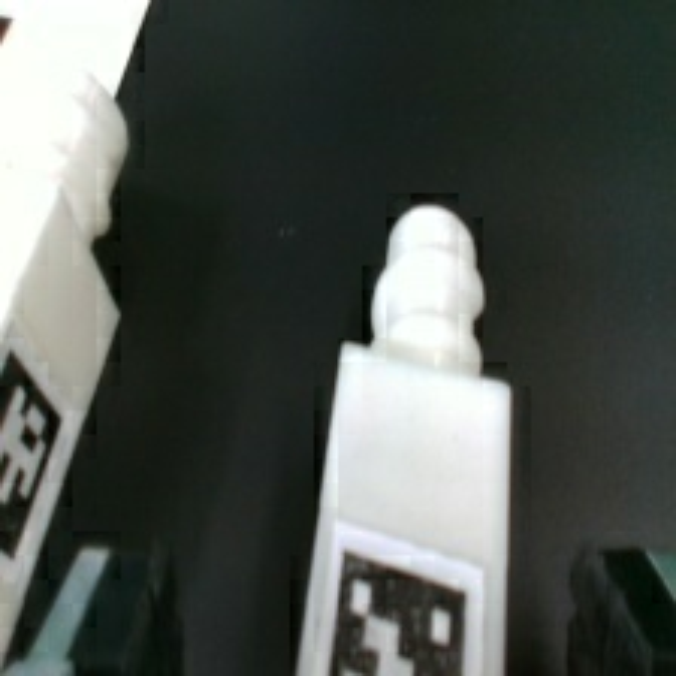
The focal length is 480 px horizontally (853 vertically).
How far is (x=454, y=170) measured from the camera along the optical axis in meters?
0.14

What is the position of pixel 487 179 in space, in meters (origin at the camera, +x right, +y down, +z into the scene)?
(0.042, -0.025, 0.138)

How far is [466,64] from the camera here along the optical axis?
0.502ft

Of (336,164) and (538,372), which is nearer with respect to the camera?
(538,372)

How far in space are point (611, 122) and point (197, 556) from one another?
134mm

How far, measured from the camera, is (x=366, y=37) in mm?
160

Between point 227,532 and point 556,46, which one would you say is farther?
point 556,46

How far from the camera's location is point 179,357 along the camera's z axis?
0.13 meters

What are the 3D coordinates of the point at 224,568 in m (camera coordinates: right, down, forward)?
(-0.027, 0.030, 0.108)

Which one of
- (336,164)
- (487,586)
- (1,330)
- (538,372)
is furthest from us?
(336,164)

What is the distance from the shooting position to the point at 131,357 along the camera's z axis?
126 millimetres

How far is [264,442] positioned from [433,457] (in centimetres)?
5.0

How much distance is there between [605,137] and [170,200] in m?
0.13

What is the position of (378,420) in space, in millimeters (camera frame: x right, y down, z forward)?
(6, 9, 84)

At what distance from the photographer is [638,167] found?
0.14 m

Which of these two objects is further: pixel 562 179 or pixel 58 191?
pixel 562 179

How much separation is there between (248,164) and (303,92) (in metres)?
0.02

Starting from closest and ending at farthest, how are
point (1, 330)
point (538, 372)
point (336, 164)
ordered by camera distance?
point (1, 330) < point (538, 372) < point (336, 164)

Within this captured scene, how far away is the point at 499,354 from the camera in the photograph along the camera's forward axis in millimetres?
120

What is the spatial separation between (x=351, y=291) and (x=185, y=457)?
0.160 feet

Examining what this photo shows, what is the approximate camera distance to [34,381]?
10.6 centimetres

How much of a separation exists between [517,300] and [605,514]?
0.04 metres

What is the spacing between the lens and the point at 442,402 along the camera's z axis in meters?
0.08
